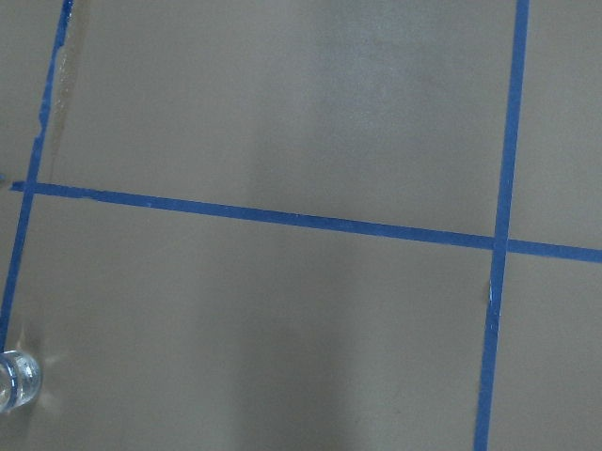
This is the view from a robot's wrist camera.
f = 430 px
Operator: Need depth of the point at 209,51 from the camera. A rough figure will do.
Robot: Around 38 centimetres.
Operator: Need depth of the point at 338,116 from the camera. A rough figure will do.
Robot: Around 37 centimetres.
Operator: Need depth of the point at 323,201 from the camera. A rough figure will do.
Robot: Around 36 centimetres.
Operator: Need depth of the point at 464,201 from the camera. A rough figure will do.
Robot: Around 35 centimetres.
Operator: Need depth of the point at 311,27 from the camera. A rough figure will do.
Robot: Around 37 centimetres.
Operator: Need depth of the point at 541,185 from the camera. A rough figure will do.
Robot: Around 34 centimetres.
